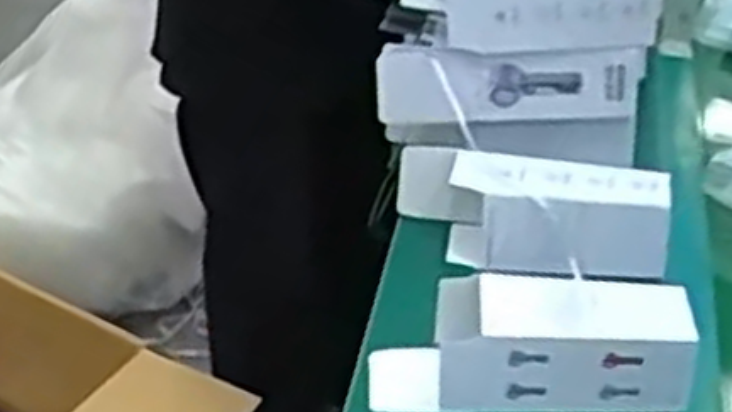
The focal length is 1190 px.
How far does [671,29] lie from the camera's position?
5.113 ft

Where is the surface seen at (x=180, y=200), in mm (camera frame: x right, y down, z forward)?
(-351, -10, 2238)

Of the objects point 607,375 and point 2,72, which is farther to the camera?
point 2,72

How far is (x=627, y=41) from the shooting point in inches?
46.09

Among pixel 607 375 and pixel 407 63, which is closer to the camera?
pixel 607 375

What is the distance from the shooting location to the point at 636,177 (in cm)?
111.0

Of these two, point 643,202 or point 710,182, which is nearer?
point 643,202

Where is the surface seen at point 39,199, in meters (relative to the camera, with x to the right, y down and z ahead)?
(-0.606, -0.013, 2.197)

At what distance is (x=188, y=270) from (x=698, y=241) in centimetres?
123.7

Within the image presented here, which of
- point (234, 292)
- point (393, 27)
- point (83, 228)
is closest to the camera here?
point (393, 27)

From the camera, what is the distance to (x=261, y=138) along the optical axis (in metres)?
1.492

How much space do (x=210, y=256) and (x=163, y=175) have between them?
0.498m

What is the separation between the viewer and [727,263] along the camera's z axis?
3.992 ft

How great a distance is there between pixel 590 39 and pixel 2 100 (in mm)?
1641

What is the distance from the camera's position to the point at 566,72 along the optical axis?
3.858ft

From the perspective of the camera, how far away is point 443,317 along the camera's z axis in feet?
3.283

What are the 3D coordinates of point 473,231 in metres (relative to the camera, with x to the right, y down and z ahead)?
(0.105, 0.025, 1.163)

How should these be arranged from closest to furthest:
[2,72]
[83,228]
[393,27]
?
[393,27] < [83,228] < [2,72]

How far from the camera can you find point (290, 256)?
164.3 centimetres

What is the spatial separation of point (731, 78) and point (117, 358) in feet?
3.030

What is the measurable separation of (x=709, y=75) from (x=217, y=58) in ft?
2.108

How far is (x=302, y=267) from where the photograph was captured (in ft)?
5.414

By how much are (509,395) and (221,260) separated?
2.843 feet
